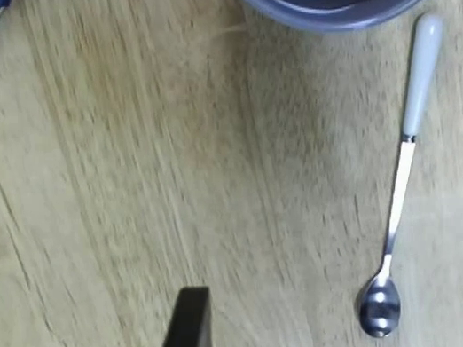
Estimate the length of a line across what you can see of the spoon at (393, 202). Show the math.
Real span ≈ 17.1 cm
Edge pixels: (374, 337), (421, 17)
Span in the image = √((421 − 374)² + (337 − 17)²) = 323 px
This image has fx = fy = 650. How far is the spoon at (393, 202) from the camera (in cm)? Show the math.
Depth = focal length × real span ÷ span in the image = 650 × 17.1 ÷ 323 = 34.4 cm
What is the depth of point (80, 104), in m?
0.339
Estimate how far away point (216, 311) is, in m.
0.377
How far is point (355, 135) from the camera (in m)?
0.344
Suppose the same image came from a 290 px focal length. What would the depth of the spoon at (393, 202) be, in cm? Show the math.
Depth = focal length × real span ÷ span in the image = 290 × 17.1 ÷ 323 = 15.4 cm
